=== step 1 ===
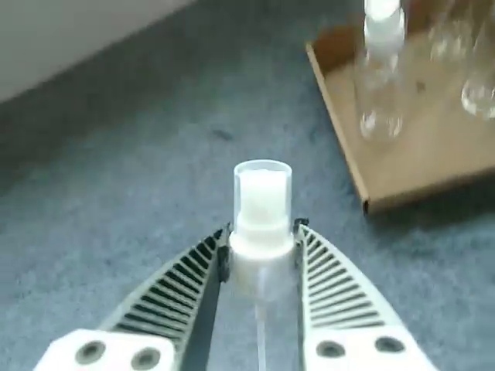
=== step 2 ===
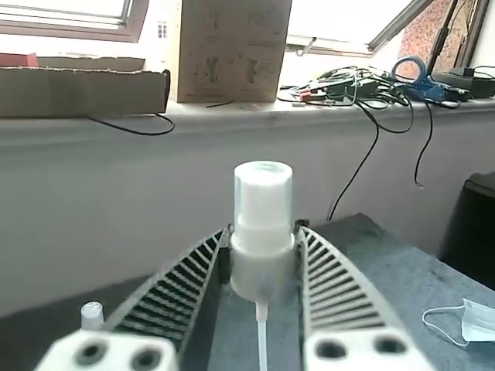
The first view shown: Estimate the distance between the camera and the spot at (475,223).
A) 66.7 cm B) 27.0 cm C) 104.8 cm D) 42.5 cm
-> B
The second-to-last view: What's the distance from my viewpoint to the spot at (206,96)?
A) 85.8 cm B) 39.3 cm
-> B
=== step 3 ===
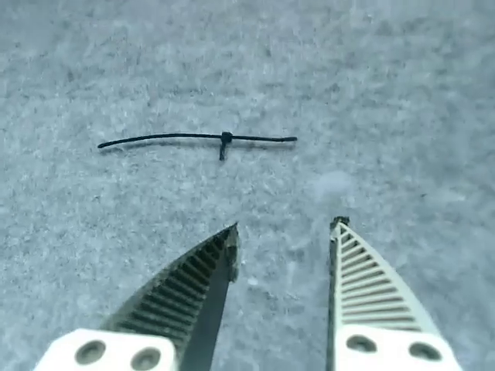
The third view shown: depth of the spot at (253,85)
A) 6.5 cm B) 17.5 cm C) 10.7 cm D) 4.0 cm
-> B
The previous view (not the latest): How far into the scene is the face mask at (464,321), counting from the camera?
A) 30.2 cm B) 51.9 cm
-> B
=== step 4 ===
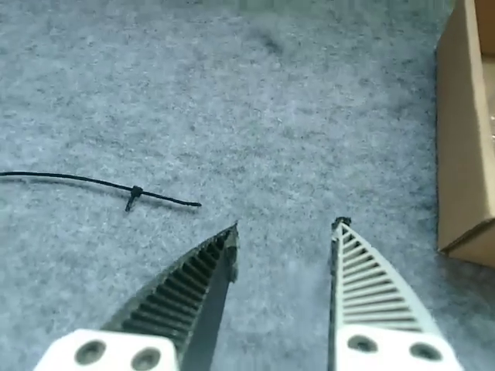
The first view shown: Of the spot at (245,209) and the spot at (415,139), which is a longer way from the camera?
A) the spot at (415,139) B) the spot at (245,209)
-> A
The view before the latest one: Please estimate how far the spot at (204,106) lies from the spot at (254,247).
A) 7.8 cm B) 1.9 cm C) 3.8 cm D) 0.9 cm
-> A
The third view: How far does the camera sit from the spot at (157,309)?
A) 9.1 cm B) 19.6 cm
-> A
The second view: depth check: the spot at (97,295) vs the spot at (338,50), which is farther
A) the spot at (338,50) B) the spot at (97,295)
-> A
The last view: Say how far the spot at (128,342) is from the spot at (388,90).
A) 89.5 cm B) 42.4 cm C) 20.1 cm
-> C
